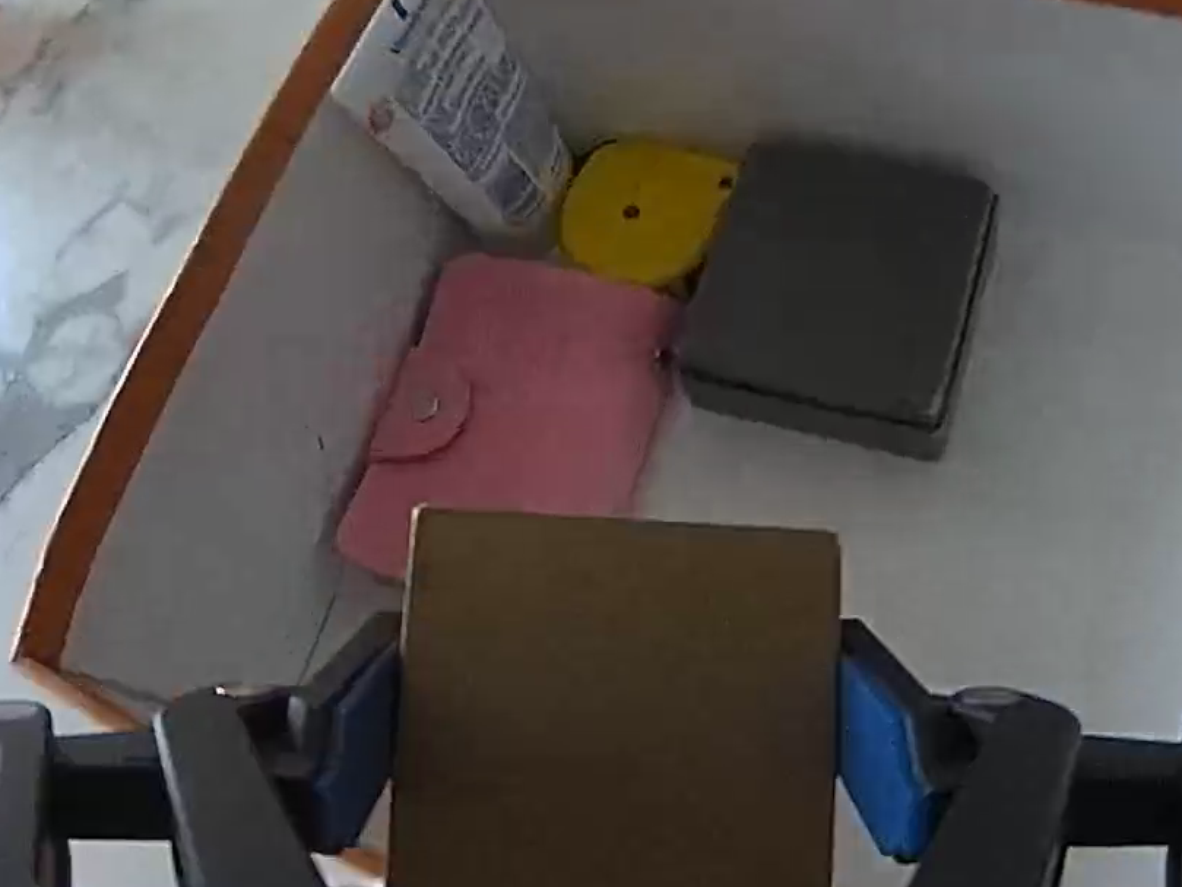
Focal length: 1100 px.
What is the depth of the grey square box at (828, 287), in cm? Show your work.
Real size ≈ 7.5 cm
Endpoints: (704, 258), (972, 321)
Size in pixels = √((972 - 704)² + (321 - 258)²) = 275 px
Depth = focal length · real size / size in pixels = 1100 · 7.5 / 275 = 30.0 cm
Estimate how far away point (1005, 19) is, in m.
0.235
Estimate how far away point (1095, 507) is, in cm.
27.7
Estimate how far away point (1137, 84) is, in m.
0.236
